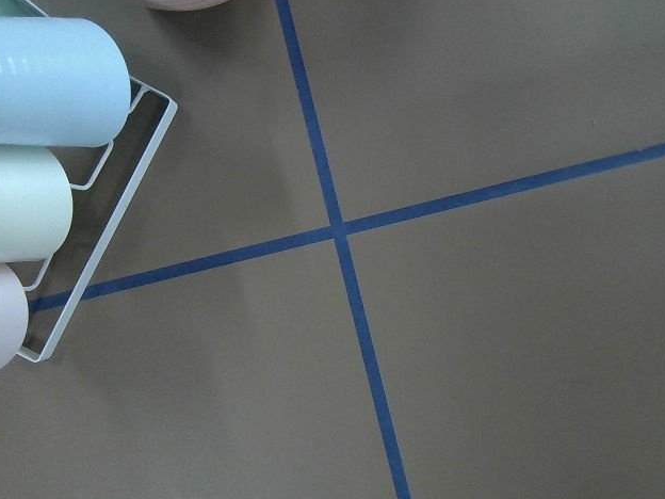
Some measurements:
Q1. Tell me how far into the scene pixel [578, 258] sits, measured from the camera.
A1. From the viewpoint of this photo, pixel [578, 258] is 372 mm away.

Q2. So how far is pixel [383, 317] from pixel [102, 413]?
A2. Going straight from pixel [383, 317] to pixel [102, 413] covers 229 mm.

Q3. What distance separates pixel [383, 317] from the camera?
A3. The distance from the camera to pixel [383, 317] is 376 mm.

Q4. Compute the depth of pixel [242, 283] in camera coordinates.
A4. From where the picture was taken, pixel [242, 283] is about 381 mm away.

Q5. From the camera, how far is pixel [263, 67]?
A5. Pixel [263, 67] has a depth from the camera of 387 mm.

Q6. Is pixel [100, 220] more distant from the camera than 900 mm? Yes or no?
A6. no

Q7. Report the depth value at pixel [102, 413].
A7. Relative to the camera, pixel [102, 413] sits at a depth of 381 mm.

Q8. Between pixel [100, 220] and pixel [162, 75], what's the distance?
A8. The distance from pixel [100, 220] to pixel [162, 75] is 123 mm.

